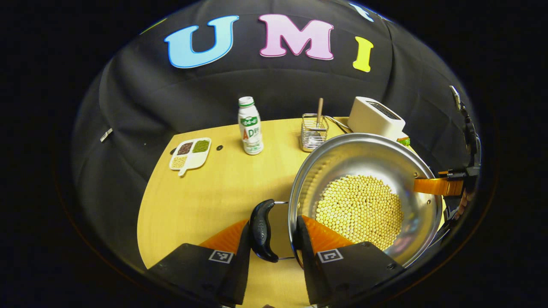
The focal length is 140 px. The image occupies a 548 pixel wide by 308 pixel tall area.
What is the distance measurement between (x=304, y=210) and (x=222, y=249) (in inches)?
4.88

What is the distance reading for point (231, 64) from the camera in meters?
0.430

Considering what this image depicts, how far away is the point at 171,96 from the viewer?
1.418 feet

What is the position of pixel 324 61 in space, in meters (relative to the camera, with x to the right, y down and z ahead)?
(0.239, -0.508, 0.462)

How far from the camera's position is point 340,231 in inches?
6.10

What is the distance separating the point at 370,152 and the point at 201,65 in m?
0.661

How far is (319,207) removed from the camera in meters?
0.185

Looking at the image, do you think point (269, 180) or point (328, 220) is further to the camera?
point (269, 180)

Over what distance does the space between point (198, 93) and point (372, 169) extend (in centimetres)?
68.6

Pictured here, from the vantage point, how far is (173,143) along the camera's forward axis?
0.508m

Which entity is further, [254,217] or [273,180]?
[273,180]

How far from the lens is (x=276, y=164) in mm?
410

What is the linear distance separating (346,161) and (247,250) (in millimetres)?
207

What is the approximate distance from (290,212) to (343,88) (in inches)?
30.15

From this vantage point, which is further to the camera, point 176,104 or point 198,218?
point 176,104

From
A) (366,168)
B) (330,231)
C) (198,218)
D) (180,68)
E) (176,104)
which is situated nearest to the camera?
(330,231)

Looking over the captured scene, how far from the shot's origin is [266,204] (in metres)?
0.145

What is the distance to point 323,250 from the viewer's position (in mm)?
70

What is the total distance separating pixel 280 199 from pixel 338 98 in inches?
26.66

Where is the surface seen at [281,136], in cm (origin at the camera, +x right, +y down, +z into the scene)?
(2.8, -8.7, 51.1)

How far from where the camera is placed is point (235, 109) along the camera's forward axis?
0.599m

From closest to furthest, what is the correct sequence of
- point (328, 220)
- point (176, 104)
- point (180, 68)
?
point (328, 220), point (180, 68), point (176, 104)

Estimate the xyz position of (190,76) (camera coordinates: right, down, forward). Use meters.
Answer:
(-0.359, -0.390, 0.408)
